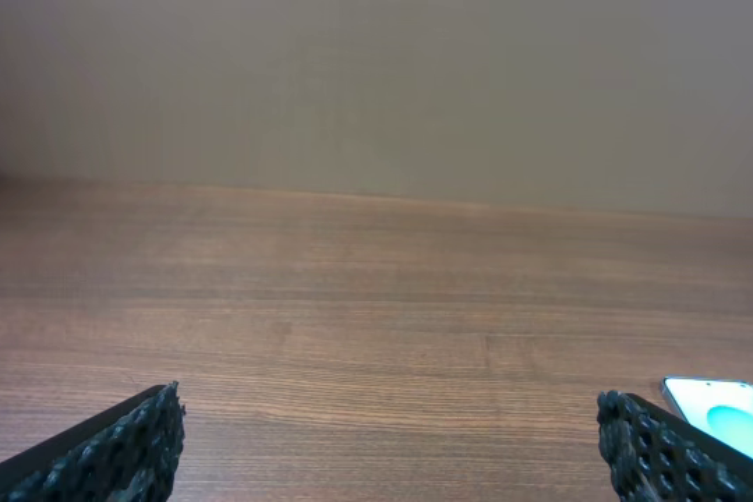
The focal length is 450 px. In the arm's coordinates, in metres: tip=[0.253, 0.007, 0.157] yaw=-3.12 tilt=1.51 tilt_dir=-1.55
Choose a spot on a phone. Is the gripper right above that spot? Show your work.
Phone: at (724, 406)
Where the gripper would land: below the image
Error right in the image ≈ 0.243 m
Error up in the image ≈ 0.160 m
Image right, in the arm's axes = (cos(yaw), sin(yaw)) = (cos(-3.12), sin(-3.12)) = (-1.000, -0.022)
Image up, in the arm's axes = (-sin(yaw), cos(yaw)) = (0.022, -1.000)
Move = error right * image right + error up * image up = 0.243 * (-1.000, -0.022) + 0.160 * (0.022, -1.000) = (-0.239, -0.165) m
New position = tip + move = (0.253, 0.007) + (-0.239, -0.165) = (0.014, -0.158) m
Length of the move = sqrt((-0.239)^2 + (-0.165)^2) = 0.290 m
Lined up (within 0.02 m)? 0.290 >= 0.02, so no
